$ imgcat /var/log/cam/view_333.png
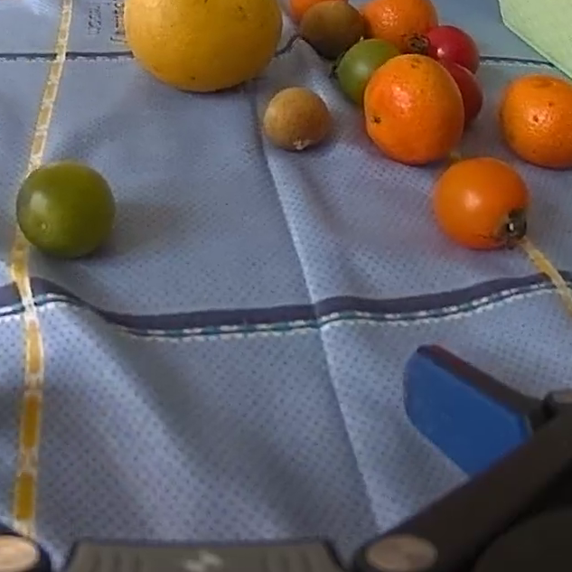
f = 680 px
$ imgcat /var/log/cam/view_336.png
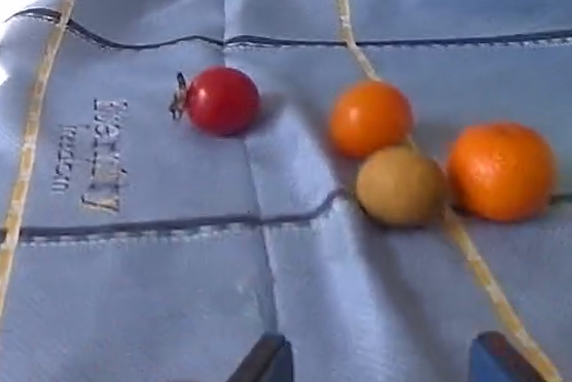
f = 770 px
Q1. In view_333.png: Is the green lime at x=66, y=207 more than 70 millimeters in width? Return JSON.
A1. {"estimate": false}

